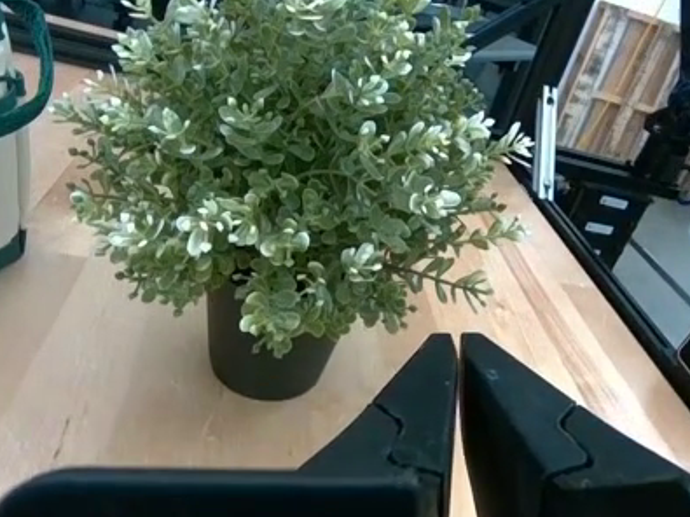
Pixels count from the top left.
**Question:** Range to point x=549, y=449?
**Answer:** 61 millimetres

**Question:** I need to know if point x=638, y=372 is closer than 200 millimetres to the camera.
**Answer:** no

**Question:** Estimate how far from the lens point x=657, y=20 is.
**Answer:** 3003 millimetres

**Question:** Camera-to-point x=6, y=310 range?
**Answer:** 324 millimetres

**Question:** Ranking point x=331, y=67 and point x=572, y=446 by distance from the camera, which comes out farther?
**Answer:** point x=331, y=67

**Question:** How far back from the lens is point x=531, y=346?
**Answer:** 416 millimetres

